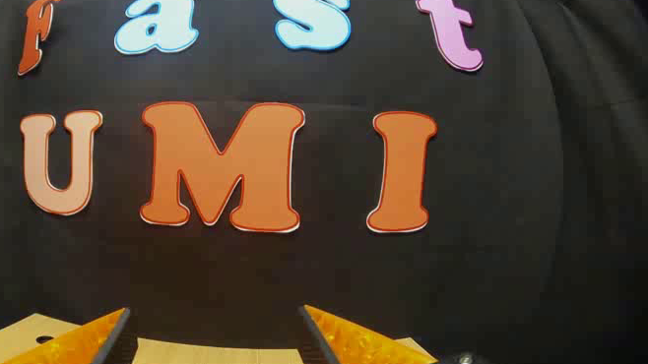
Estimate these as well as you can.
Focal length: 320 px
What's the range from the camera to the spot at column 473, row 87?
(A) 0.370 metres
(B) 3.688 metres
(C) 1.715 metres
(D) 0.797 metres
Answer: D
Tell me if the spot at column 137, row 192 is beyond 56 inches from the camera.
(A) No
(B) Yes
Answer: A
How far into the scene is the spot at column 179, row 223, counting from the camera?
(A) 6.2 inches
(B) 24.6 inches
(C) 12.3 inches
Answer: B
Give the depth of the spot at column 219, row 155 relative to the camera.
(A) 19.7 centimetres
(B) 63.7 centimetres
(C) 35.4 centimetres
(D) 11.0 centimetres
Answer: B
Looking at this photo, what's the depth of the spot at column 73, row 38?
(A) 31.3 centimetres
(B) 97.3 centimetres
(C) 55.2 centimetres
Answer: C
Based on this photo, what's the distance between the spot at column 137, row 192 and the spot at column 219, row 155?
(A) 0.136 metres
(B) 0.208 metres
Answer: B
